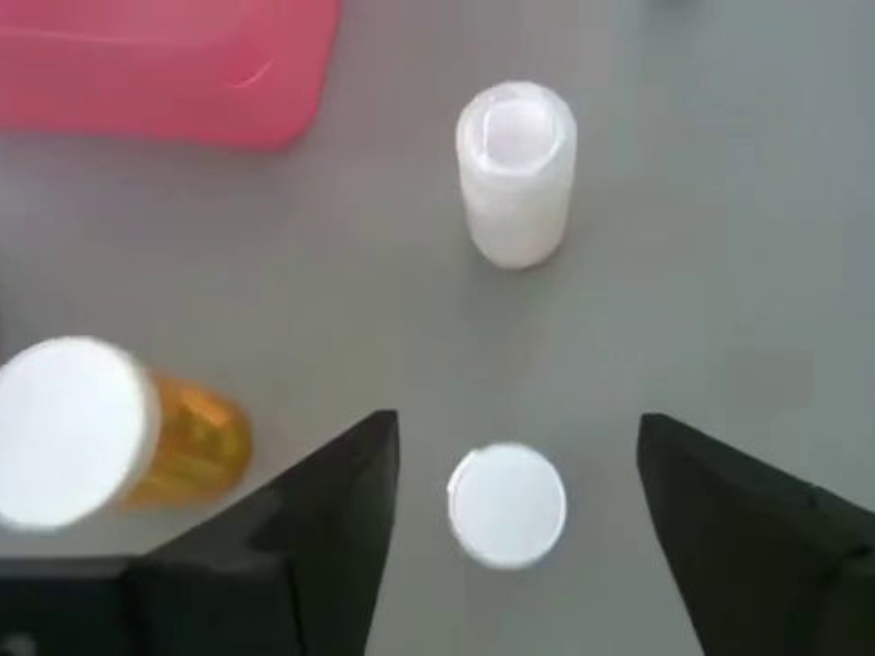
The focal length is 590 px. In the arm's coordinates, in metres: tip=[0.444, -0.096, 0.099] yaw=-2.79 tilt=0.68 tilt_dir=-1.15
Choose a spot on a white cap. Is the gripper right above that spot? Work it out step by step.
White cap: at (64, 421)
Where the gripper would land: (520, 453)
Offset right in the picture ≈ -0.103 m
Offset up in the picture ≈ 0.007 m
Picture right, in the arm's axes = (cos(yaw), sin(yaw)) = (cos(-2.79), sin(-2.79)) = (-0.939, -0.344)
Picture up, in the arm's axes = (-sin(yaw), cos(yaw)) = (0.344, -0.939)
Move = offset right × picture right + offset up × picture up = -0.103 × (-0.939, -0.344) + 0.007 × (0.344, -0.939) = (0.099, 0.029) m
New position = tip + move = (0.444, -0.096) + (0.099, 0.029) = (0.543, -0.067) m
Length of the move = √(0.099² + 0.029²) = 0.103 m
Lined up (within 0.02 m)? 0.103 ≥ 0.02, so no
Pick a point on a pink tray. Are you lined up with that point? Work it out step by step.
Pink tray: at (157, 70)
Where the gripper would land: (520, 453)
Offset right in the picture ≈ -0.104 m
Offset up in the picture ≈ 0.113 m
Picture right, in the arm's axes = (cos(yaw), sin(yaw)) = (cos(-2.79), sin(-2.79)) = (-0.939, -0.344)
Picture up, in the arm's axes = (-sin(yaw), cos(yaw)) = (0.344, -0.939)
Move = offset right × picture right + offset up × picture up = -0.104 × (-0.939, -0.344) + 0.113 × (0.344, -0.939) = (0.137, -0.070) m
New position = tip + move = (0.444, -0.096) + (0.137, -0.070) = (0.581, -0.166) m
Length of the move = √(0.137² + (-0.070)²) = 0.154 m
Lined up (within 0.02 m)? 0.154 ≥ 0.02, so no
